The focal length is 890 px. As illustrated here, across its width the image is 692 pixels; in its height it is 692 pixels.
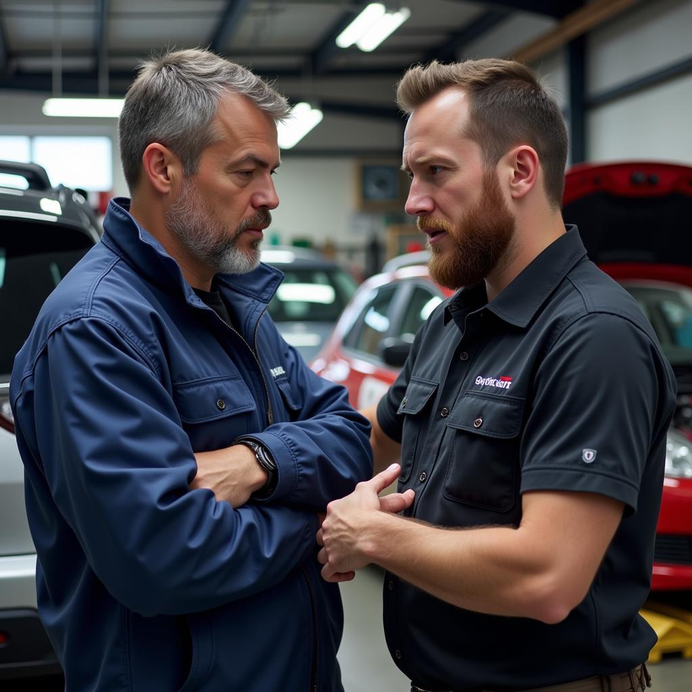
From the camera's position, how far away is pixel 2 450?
7.88 feet

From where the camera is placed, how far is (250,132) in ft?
5.77

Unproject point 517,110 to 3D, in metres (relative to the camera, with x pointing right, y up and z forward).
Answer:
(0.33, 0.45, 1.70)

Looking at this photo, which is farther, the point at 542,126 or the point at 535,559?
the point at 542,126

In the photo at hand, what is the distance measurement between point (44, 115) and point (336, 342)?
13.0 meters

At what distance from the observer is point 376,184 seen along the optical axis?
17.9m

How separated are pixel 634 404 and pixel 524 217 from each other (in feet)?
1.53

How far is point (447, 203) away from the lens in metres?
1.72

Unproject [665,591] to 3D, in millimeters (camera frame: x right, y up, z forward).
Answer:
(1389, -1069, 3877)

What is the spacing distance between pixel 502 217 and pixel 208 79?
63cm

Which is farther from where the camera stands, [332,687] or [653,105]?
[653,105]

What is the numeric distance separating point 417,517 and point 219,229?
679 mm

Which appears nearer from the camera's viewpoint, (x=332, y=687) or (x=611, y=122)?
(x=332, y=687)

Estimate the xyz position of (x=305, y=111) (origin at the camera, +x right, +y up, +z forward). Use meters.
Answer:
(-0.57, 3.34, 12.71)

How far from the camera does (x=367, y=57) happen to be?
16.3 m

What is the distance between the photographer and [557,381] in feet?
4.72

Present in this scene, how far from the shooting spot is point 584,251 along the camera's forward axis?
1.70m

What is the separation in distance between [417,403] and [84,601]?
0.75 m

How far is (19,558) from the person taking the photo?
2.42 m

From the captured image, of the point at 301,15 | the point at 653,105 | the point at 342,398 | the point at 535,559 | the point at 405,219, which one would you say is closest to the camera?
the point at 535,559

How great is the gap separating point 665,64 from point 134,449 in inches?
390

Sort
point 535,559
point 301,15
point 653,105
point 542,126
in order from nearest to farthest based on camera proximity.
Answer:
point 535,559 < point 542,126 < point 653,105 < point 301,15

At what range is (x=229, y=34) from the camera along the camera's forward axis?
13266 millimetres
